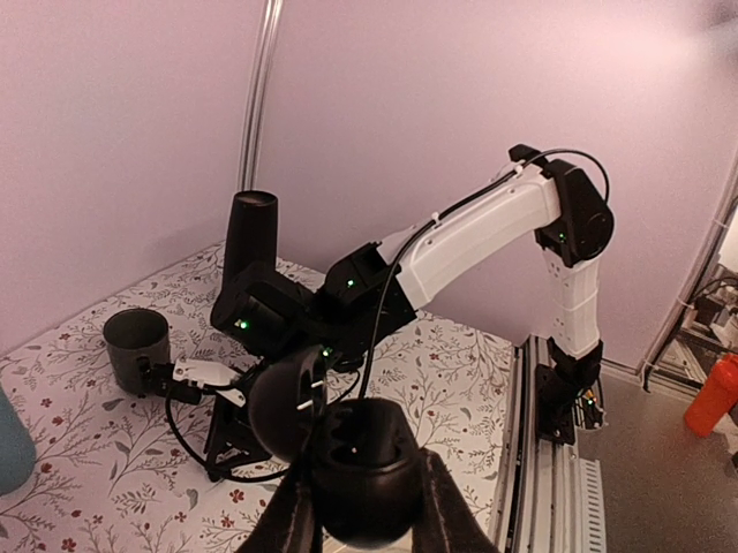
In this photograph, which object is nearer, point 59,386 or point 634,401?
point 59,386

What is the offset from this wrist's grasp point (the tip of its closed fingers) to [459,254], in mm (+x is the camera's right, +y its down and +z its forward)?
(85, -68, 256)

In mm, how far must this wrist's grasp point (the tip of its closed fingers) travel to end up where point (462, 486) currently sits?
422

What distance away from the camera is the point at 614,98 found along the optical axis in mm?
575

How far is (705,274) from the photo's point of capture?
1.943 ft

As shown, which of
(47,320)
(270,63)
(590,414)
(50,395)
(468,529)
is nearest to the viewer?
(468,529)

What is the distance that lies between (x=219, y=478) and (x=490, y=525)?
32.0cm

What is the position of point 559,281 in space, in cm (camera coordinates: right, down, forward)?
(23.8, 1.2, 44.1)

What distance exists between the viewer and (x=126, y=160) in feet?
1.854

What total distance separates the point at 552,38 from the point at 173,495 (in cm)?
89.9

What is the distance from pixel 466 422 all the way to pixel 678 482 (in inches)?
16.05

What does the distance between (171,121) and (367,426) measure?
0.726 m

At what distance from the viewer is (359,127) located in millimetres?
778

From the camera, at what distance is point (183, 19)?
0.545 metres

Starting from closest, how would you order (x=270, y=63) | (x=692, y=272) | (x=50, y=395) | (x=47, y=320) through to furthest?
1. (x=50, y=395)
2. (x=47, y=320)
3. (x=692, y=272)
4. (x=270, y=63)

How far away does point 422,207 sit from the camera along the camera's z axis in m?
0.793

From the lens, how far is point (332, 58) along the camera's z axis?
74.2 cm

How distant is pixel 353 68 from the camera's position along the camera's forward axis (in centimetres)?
73.6

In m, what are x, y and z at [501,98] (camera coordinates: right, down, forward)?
(0.254, -0.324, 0.657)

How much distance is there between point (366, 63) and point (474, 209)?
536 mm

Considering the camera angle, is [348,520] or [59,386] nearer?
[348,520]

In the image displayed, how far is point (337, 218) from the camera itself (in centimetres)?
87.1

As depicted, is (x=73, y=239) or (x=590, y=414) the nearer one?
(x=73, y=239)

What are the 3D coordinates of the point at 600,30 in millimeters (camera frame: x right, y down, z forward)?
(429, -440, 536)

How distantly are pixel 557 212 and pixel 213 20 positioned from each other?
2.272 feet

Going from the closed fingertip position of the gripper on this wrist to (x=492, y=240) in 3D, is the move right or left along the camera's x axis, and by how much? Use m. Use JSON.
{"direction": "right", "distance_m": 0.118}

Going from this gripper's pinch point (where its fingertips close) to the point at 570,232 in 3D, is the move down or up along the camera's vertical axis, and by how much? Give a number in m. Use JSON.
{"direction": "up", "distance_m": 0.092}
